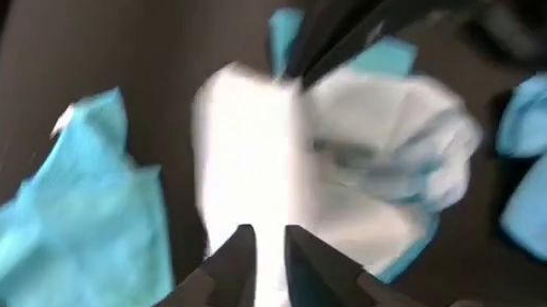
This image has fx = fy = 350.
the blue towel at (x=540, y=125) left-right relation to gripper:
right
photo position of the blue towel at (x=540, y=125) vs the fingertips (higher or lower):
higher
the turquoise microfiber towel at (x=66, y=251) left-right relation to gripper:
left
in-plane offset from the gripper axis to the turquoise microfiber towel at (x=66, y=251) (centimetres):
left 18, then down 12
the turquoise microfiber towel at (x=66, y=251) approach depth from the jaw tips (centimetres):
19
